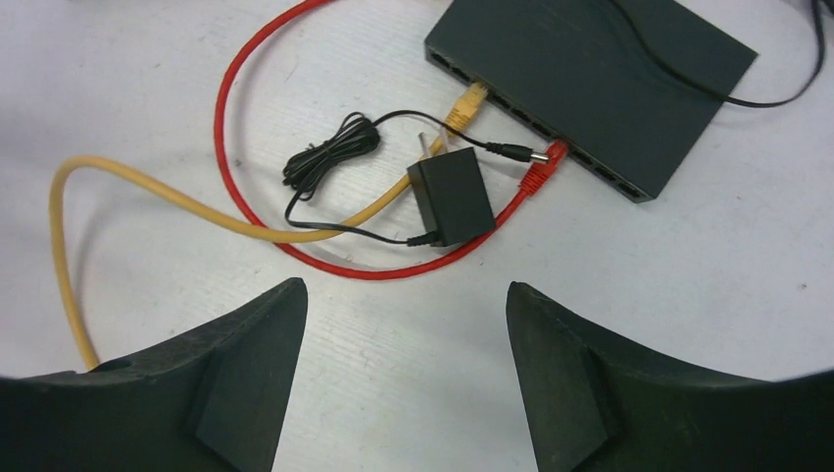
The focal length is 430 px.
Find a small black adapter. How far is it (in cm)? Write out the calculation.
Location: (446, 181)
Opposite edges: (439, 155), (465, 241)
Size in the image = √((465 - 439)² + (241 - 155)²) = 90 px
True size ≈ 4.8 cm
Depth = focal length · true size / size in the image = 430 · 4.8 / 90 = 22.9 cm
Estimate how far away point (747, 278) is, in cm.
25.3
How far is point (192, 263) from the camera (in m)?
0.269
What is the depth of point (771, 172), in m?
0.255
